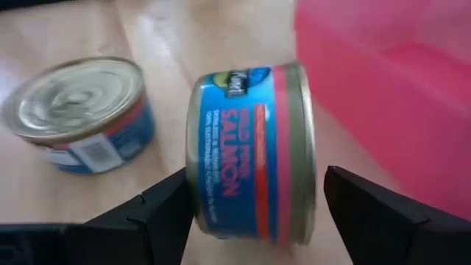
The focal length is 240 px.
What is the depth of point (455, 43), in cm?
23.1
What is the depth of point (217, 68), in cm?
24.6
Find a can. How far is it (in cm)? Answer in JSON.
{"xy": [77, 111], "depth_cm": 14.4}
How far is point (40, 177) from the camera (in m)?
0.164
